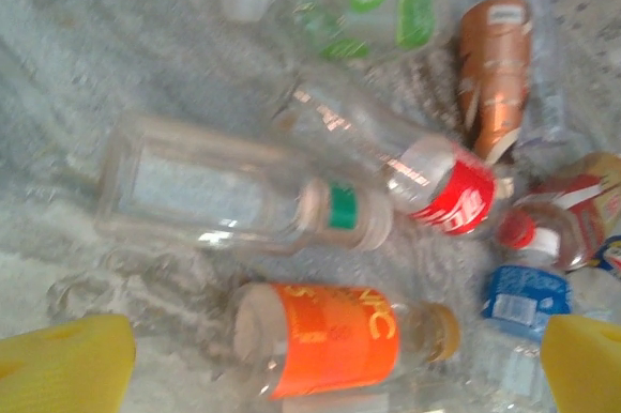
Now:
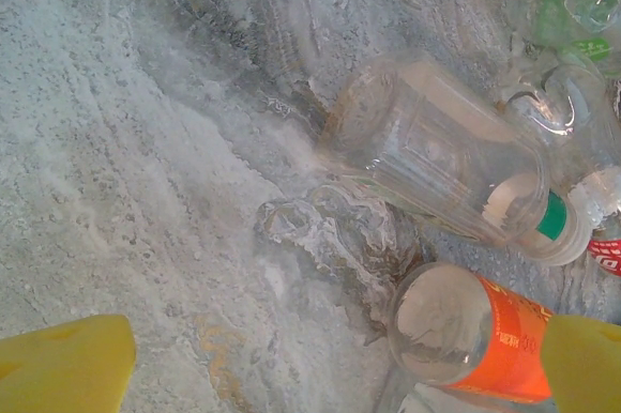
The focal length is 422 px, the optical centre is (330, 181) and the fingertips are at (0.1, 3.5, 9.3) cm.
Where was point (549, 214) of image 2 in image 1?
[338, 208]
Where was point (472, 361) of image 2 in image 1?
[279, 368]
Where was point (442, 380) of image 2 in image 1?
[258, 394]
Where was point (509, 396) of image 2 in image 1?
[345, 385]
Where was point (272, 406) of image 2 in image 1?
out of view
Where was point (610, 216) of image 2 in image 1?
[415, 187]
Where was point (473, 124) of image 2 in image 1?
[219, 155]
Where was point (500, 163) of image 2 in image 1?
[277, 179]
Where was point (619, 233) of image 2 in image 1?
[428, 200]
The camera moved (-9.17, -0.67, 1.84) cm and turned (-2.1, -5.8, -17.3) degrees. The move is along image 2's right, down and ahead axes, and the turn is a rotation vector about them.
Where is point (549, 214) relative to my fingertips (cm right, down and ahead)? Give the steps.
Same point in image 1: (338, 208)
Lens distortion: small
Corrected for the turn = (338, 208) rotated by (2.1, 5.8, 17.3) degrees = (374, 200)
Parallax in x = 374 - 549 = -175 px
Pixels from centre = 374 - 330 = 44 px
Depth = (focal length · move right - pixels from centre · move ahead) / parallax = (422 · (-9.17) - 44 · 1.84) / (-175) = (-3869.74 - 80.96) / (-175) = -3950.7 / (-175) = 22.6 cm
Right of the camera ≈ 11.9 cm
Down from the camera ≈ 1.8 cm
From the fingertips = (right, down, depth) - fingertips = (11.9, 1.8, 22.6) - (0.1, 3.5, 9.3) = (11.8, -1.7, 13.3) cm
Between the fingers? no
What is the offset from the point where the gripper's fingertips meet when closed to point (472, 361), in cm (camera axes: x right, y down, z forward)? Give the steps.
Same point in image 1: (279, 368)
Lens distortion: small
Corrected for the turn = (279, 368) rotated by (2.1, 5.8, 17.3) degrees = (272, 331)
Parallax in x = 272 - 472 = -200 px
Pixels from centre = 272 - 330 = -58 px
Depth = (focal length · move right - pixels from centre · move ahead) / parallax = (422 · (-9.17) - (-58) · 1.84) / (-200) = (-3869.74 - (-106.72)) / (-200) = -3763.02 / (-200) = 18.8 cm
Right of the camera = (x - centre x) · depth / focal length = (472 - 330) · 18.8 / 422 = 6.3 cm
Down from the camera = (y - centre y) · depth / focal length = (361 - 181) · 18.8 / 422 = 8.0 cm
From the fingertips = (right, down, depth) - fingertips = (6.3, 8.0, 18.8) - (0.1, 3.5, 9.3) = (6.2, 4.5, 9.5) cm
Between the fingers? no
